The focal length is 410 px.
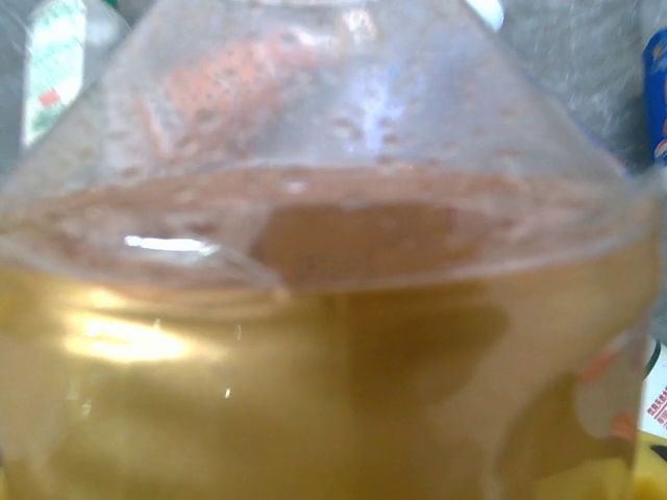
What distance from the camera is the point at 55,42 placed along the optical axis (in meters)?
0.26

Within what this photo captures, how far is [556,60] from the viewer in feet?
0.84

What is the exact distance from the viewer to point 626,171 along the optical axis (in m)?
0.23

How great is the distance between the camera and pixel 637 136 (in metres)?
0.23

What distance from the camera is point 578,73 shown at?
9.81 inches

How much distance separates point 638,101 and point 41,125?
0.35m

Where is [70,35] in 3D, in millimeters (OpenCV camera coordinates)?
(-171, -134, 257)

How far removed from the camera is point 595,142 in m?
0.23

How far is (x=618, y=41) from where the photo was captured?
0.25 metres

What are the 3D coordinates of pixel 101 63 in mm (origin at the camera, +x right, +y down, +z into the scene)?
(-150, -117, 256)

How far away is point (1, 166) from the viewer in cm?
32.5

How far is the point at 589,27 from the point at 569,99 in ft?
0.18
